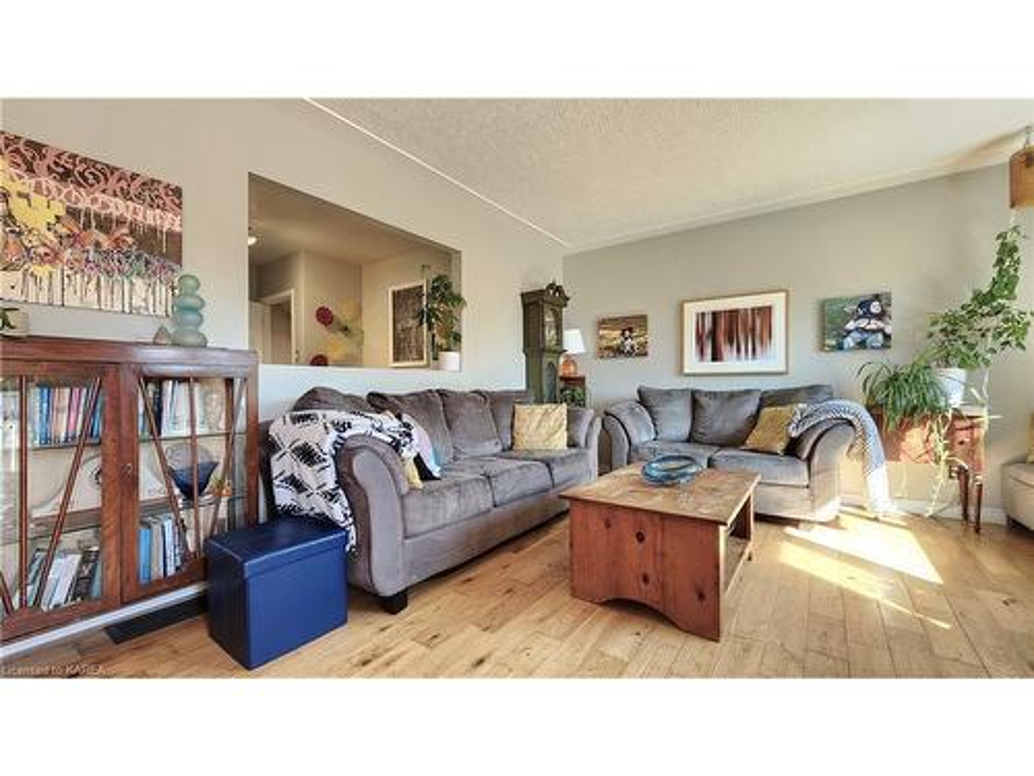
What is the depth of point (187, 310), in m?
1.62
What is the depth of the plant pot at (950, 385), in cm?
255.5
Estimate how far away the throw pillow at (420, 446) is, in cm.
198.5
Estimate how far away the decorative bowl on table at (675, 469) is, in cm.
185.7
